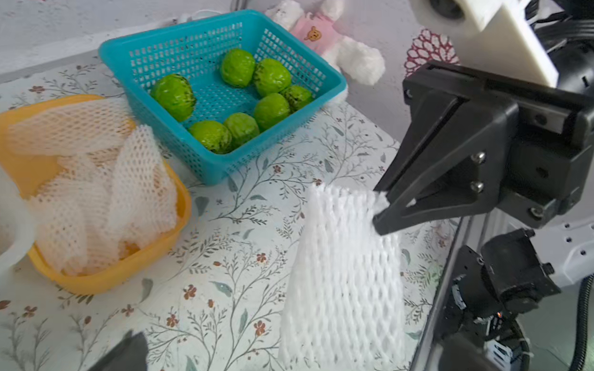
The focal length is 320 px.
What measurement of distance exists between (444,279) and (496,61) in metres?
0.445

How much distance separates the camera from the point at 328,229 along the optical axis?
6.32 inches

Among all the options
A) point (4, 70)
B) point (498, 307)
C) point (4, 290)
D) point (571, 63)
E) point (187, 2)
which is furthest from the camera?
point (187, 2)

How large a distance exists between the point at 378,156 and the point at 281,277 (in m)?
0.339

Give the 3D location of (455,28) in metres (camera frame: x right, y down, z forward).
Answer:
(0.069, -0.064, 0.136)

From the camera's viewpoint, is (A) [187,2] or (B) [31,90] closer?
(B) [31,90]

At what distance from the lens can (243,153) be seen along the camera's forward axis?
406 millimetres

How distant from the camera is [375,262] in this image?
0.537 feet

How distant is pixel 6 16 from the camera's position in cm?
47.1

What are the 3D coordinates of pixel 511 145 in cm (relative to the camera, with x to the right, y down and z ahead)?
(10.9, -1.9, 16.1)

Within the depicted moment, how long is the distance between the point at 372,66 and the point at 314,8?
22.3 centimetres

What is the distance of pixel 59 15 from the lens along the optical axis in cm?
52.8

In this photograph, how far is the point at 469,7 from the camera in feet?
0.396

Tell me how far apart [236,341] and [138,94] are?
0.316 meters

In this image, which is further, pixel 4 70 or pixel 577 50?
pixel 4 70

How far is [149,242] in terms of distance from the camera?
0.345m

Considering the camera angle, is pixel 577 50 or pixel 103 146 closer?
pixel 577 50

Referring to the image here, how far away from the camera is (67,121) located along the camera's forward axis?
0.397 m

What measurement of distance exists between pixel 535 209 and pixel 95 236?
374 millimetres

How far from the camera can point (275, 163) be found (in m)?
0.558

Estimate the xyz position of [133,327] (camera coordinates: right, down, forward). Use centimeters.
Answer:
(-17.7, 14.4, 35.4)

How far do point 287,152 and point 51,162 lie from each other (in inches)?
13.59

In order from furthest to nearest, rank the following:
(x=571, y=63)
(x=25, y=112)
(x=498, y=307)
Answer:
(x=498, y=307) → (x=25, y=112) → (x=571, y=63)
